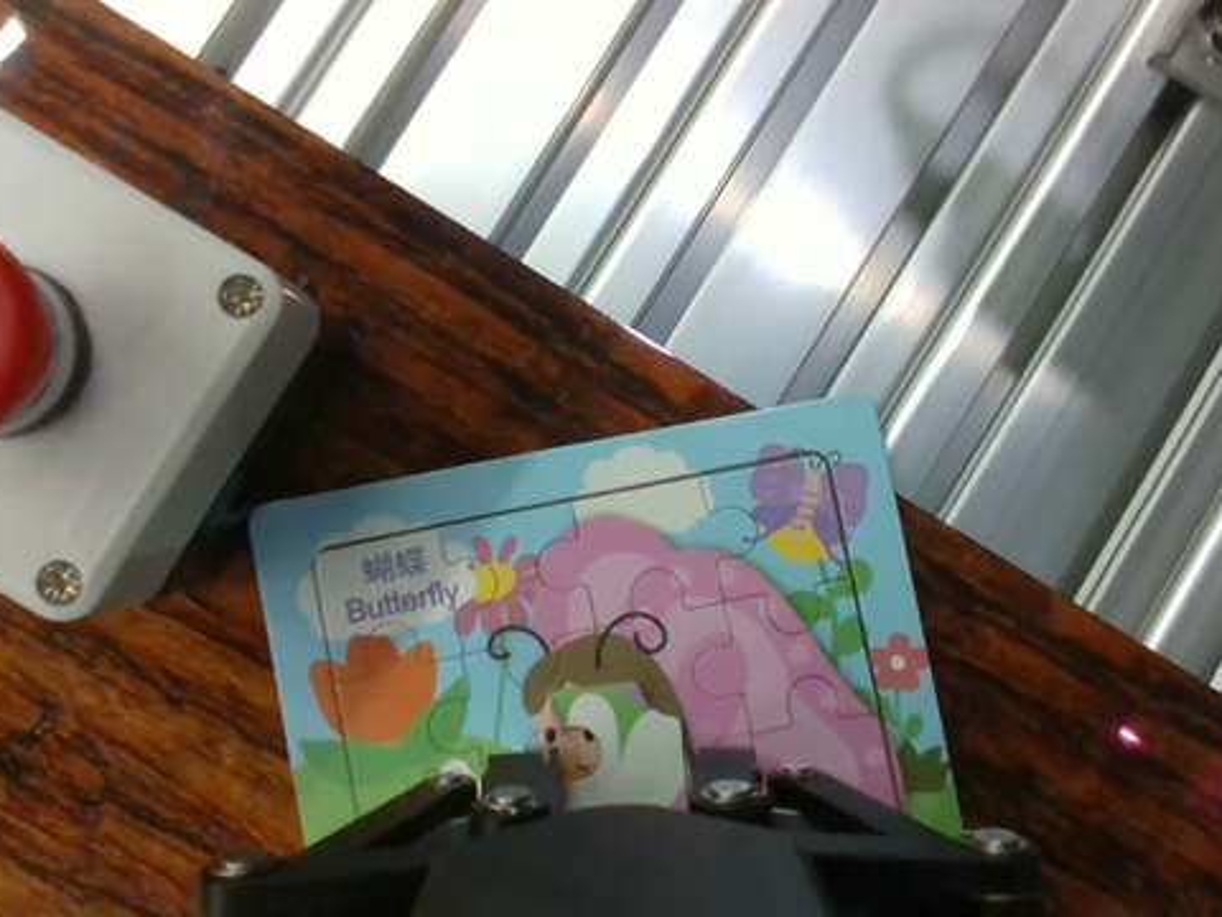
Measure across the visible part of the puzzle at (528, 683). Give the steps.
True size ≈ 14.8 cm
Endpoints: (285, 728), (916, 612)
Size in the image = √((916 - 285)² + (728 - 612)²) = 642 px
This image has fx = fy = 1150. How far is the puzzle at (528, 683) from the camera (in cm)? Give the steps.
Distance from the camera = focal length × true size / size in the image = 1150 × 14.8 / 642 = 26.5 cm
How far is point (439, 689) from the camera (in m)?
0.263
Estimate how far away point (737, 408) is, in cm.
27.4
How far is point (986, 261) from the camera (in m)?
0.283
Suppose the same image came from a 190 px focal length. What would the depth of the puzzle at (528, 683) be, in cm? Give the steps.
Distance from the camera = focal length × true size / size in the image = 190 × 14.8 / 642 = 4.4 cm
